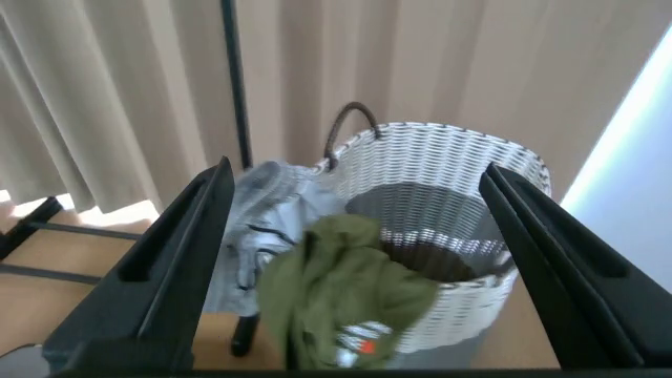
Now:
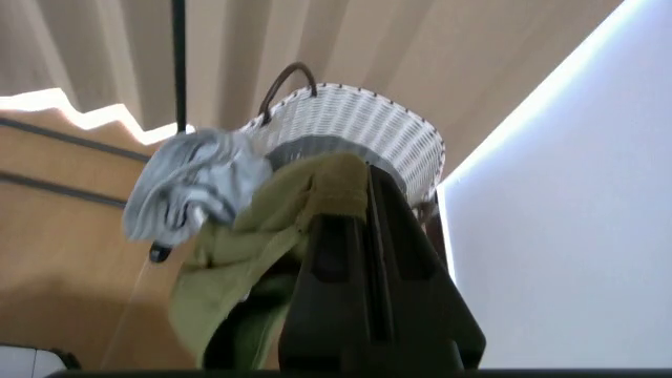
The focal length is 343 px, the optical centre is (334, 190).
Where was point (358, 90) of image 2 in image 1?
[424, 125]
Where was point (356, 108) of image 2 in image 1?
[426, 146]
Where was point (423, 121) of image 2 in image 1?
[507, 142]
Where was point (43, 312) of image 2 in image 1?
out of view
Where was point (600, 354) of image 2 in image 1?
out of view
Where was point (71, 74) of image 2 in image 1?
[156, 175]
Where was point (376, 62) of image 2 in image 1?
[436, 102]
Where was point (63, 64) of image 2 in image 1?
[149, 168]
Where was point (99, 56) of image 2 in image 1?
[177, 155]
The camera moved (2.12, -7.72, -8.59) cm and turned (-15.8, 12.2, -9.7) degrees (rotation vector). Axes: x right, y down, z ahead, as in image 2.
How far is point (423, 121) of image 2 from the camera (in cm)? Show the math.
In image 1: (507, 142)
Lens distortion: small
Without the rotation = (507, 142) rotated by (15.8, -12.2, 9.7) degrees = (444, 72)
Parallax in y = 72 - 121 = -49 px
Pixels from centre = 72 - 190 = -118 px
Depth = (focal length * move down - pixels from centre * move ahead) / parallax = (343 * (-7.72) - (-118) * (-8.59)) / (-49) = (-2647.96 - 1013.62) / (-49) = -3661.58 / (-49) = 74.7 cm
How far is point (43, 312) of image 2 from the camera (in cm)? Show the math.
In image 1: out of view, so can't triangulate
Depth: about 68.2 cm
